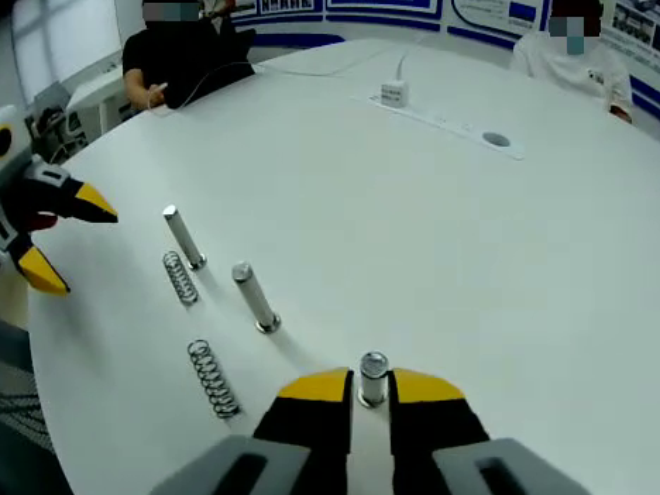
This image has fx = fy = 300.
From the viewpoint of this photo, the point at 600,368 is 0.132m away.
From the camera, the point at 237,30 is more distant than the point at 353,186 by 2.945m.
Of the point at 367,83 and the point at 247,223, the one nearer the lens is the point at 247,223.
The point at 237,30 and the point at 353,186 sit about 4.400m from each other.
